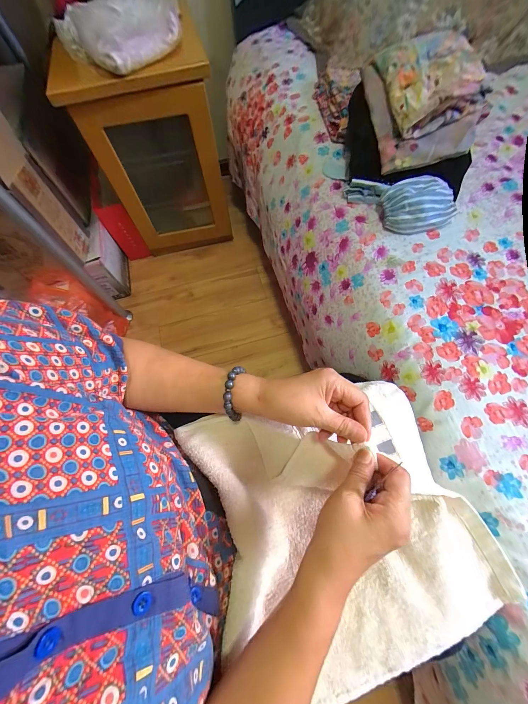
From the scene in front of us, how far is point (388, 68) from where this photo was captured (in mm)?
470

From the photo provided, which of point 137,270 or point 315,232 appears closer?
point 315,232

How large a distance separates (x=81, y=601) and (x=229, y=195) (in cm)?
147.3

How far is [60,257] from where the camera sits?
2.686 ft

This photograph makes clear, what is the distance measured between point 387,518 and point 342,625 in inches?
6.53

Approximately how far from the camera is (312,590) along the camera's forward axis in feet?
0.720

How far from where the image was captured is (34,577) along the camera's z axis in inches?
6.24

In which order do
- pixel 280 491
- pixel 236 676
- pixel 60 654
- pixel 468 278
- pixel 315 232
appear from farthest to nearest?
pixel 315 232 → pixel 468 278 → pixel 280 491 → pixel 236 676 → pixel 60 654

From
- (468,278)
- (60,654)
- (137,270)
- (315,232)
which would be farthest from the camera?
(137,270)

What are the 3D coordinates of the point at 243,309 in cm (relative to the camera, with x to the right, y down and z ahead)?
(-7.7, -16.1, 101.6)

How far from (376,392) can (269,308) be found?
67.3cm

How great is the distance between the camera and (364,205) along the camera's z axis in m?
0.536

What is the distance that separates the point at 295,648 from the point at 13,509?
0.224 m

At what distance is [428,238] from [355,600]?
1.846ft

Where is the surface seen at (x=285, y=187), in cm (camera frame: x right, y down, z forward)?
(5.4, -41.1, 66.9)

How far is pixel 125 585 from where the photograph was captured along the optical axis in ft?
0.607

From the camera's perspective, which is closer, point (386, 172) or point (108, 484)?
point (108, 484)

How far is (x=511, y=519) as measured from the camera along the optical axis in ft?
1.106

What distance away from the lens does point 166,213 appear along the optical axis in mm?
997

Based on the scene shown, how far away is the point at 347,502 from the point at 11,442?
0.252 m

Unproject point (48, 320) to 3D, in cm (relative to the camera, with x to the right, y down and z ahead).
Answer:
(-21.7, -3.1, 26.9)

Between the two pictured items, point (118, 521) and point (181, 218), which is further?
point (181, 218)

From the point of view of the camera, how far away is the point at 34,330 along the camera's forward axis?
0.777ft
